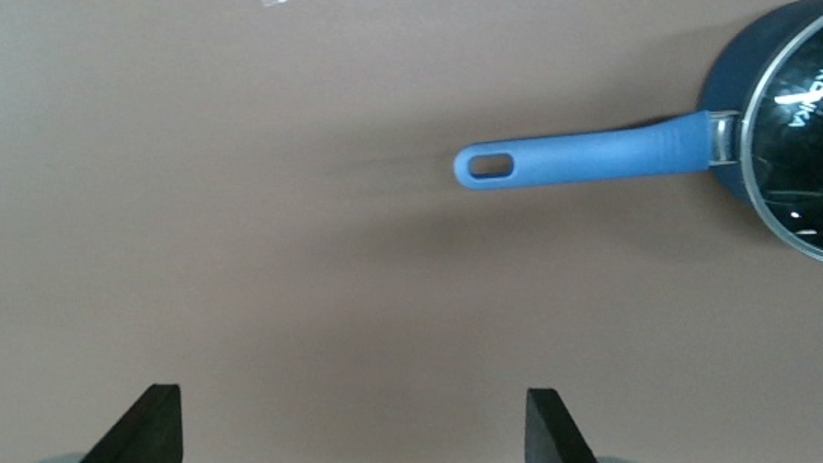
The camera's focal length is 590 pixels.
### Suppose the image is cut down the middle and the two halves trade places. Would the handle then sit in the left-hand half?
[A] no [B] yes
[B] yes

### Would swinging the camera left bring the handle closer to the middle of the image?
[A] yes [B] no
[B] no

